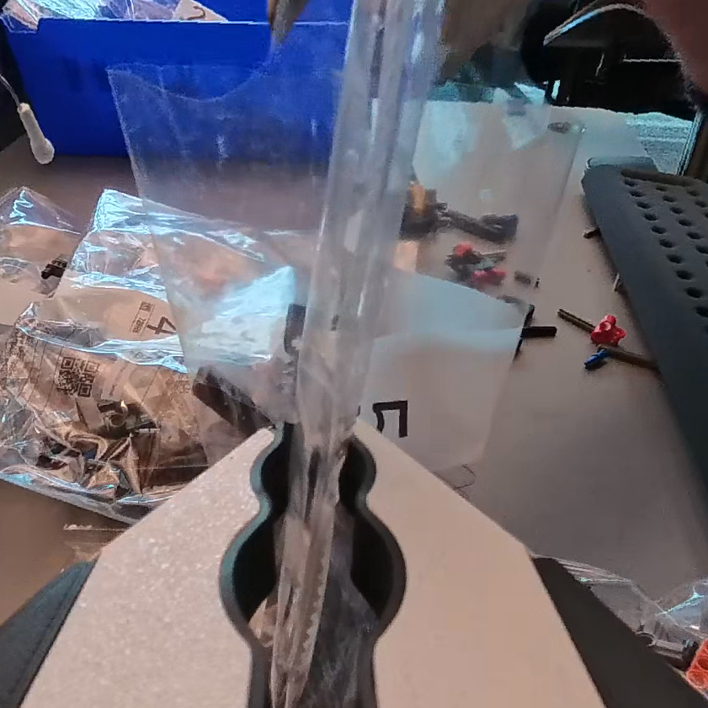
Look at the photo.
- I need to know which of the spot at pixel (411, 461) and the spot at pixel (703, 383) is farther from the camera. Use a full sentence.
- Of the spot at pixel (411, 461) and the spot at pixel (703, 383), the one sitting further away is the spot at pixel (703, 383).
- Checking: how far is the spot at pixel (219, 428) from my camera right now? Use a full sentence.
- The distance between the lens and the spot at pixel (219, 428) is 28 centimetres.
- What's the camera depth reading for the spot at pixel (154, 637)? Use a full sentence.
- The spot at pixel (154, 637) sits 8 centimetres from the camera.
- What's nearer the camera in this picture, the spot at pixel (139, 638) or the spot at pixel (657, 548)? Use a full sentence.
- Of the spot at pixel (139, 638) and the spot at pixel (657, 548), the lower depth value goes to the spot at pixel (139, 638).
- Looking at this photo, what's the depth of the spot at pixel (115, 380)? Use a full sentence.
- From the viewpoint of this photo, the spot at pixel (115, 380) is 29 centimetres away.
